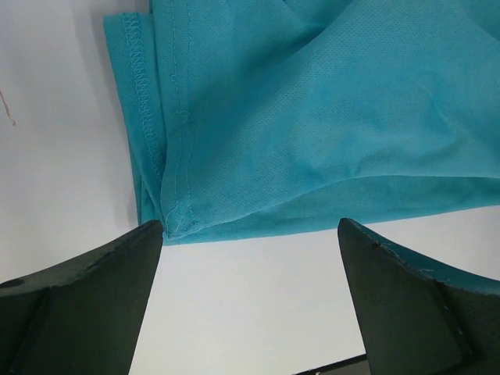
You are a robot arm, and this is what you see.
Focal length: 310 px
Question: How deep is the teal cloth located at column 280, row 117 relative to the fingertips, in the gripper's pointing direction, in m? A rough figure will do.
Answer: 0.07 meters.

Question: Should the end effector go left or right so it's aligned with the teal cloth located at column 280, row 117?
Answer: Right.

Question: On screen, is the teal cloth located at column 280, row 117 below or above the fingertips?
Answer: Above.

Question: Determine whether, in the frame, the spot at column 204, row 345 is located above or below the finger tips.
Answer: Below.

